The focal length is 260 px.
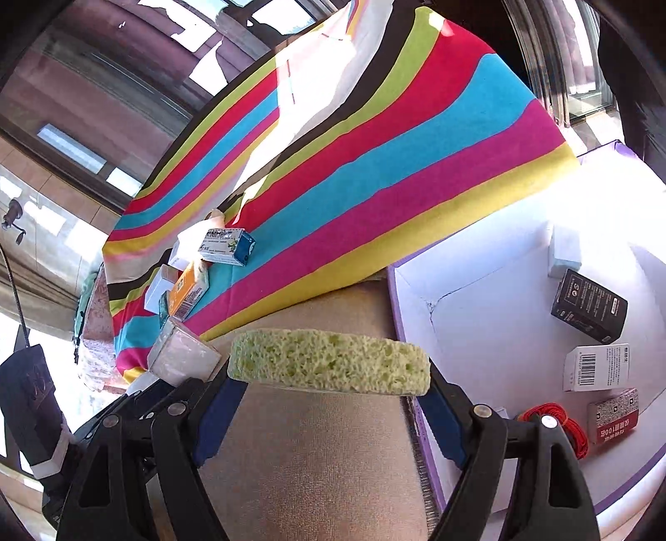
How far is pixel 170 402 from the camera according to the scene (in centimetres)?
13.3

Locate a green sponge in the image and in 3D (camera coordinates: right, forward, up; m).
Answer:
(330, 364), at (0.001, 0.080, -0.025)

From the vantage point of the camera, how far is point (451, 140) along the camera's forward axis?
16.7 cm

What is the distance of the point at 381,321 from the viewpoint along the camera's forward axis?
188 mm

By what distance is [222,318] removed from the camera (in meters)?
0.256

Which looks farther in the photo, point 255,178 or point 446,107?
point 255,178

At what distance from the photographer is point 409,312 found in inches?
7.88

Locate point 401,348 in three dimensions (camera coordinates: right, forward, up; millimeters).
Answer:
(25, 85, -21)

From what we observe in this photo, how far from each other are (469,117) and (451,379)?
0.253m

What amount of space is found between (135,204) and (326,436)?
82.6 centimetres

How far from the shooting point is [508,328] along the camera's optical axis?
215mm

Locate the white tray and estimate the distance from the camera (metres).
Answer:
(479, 308), 0.243 metres

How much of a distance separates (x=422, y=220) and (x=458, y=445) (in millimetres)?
138

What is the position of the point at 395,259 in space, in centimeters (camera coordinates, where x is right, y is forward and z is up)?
(4.8, 17.7, 2.0)

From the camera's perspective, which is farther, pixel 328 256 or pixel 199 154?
pixel 199 154

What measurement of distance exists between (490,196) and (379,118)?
0.565 feet

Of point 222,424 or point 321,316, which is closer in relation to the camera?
point 222,424

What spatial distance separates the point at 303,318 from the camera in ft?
0.640

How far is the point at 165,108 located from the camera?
1.600ft
